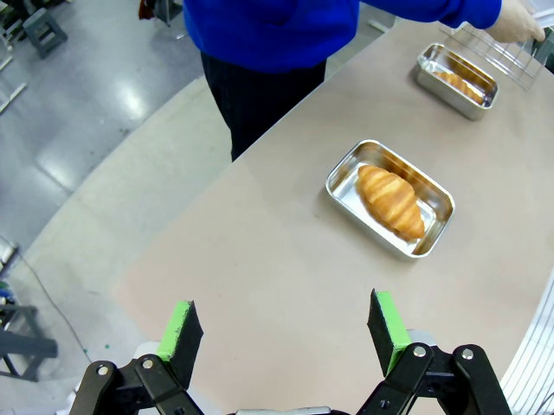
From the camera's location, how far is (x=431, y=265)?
453 millimetres

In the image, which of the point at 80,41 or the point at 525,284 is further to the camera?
the point at 80,41

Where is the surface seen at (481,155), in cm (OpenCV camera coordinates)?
(40.6, -11.4, 52.7)

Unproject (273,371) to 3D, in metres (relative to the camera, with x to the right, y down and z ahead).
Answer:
(-0.006, 0.225, 0.406)

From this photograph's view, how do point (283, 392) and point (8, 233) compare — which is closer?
point (283, 392)

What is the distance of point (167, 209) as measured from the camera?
151.2 cm

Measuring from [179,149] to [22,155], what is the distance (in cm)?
133.3

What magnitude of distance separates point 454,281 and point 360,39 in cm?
200.5

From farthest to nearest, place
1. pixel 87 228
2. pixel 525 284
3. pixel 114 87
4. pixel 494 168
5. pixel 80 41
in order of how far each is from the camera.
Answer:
pixel 80 41
pixel 114 87
pixel 87 228
pixel 494 168
pixel 525 284

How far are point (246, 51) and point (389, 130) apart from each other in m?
0.299

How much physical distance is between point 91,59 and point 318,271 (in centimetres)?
263.6

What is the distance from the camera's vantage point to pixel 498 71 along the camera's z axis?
2.045 ft

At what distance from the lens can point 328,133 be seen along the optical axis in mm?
549

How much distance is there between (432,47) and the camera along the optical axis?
57.9 centimetres

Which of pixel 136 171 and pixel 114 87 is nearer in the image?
pixel 136 171

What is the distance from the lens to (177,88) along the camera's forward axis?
5.961 ft

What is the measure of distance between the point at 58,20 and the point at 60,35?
0.682 m

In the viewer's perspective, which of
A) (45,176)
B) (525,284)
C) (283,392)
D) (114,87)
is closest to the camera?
(283,392)

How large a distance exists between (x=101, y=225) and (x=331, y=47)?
146.8 centimetres

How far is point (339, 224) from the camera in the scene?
1.590 feet

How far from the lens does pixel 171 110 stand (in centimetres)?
175.0

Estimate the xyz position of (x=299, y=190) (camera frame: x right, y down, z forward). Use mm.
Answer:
(35, -35, 509)

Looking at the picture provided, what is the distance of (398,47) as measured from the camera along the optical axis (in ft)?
2.115
